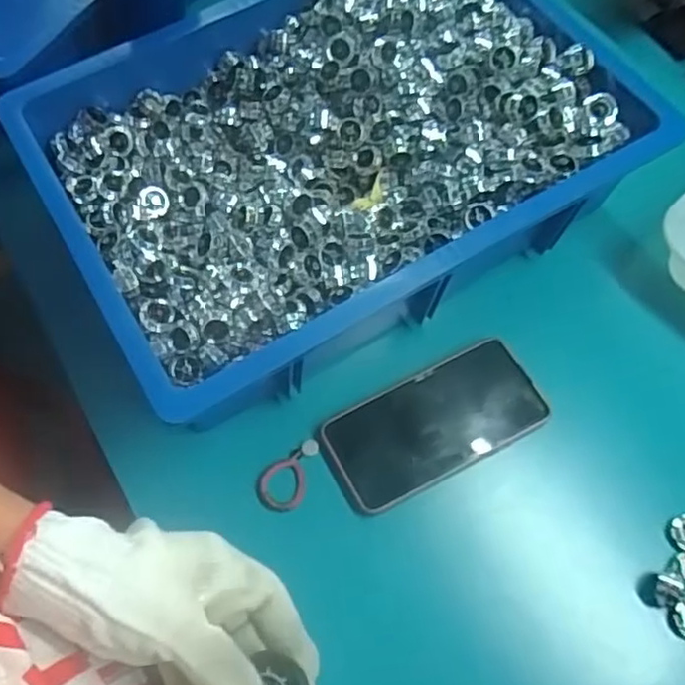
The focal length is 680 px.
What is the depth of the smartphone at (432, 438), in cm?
52.5
